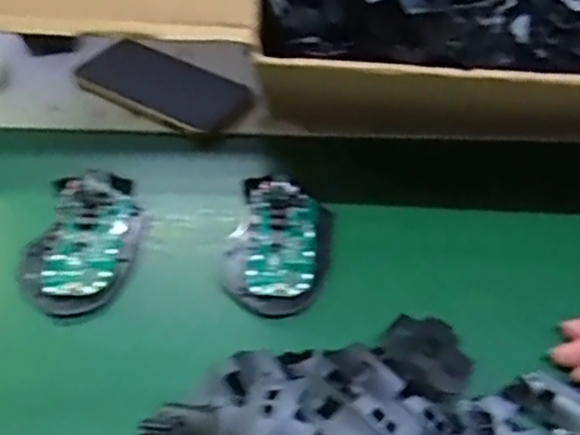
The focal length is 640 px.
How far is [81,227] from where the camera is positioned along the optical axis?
17.62 inches

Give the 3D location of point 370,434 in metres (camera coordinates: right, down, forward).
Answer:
(0.042, 0.114, 0.333)

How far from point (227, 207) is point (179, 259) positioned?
53 mm

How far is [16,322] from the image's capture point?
0.41 meters

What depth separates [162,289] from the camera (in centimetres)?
43.3

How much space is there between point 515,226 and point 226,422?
25.9cm

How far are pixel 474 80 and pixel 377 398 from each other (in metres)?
0.19

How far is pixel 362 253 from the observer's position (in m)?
0.45

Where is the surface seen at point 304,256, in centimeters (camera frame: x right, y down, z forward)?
(1.0, 2.6, 43.6)

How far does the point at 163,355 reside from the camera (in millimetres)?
408

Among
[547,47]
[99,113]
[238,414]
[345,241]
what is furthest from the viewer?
[99,113]

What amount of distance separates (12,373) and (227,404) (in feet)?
0.46

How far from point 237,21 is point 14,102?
10.91 inches

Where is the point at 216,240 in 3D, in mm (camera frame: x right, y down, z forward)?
(-52, 16, 457)

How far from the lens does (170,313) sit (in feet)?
1.40

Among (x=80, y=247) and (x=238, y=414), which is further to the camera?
(x=80, y=247)

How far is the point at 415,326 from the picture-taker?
383mm

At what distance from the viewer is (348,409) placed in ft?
1.13

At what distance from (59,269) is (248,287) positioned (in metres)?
0.12

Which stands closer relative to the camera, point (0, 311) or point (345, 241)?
point (0, 311)

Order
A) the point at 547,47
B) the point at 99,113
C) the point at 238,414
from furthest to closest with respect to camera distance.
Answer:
1. the point at 99,113
2. the point at 547,47
3. the point at 238,414

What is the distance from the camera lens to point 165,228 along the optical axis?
18.05 inches

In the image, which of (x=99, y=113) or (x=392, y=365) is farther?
(x=99, y=113)
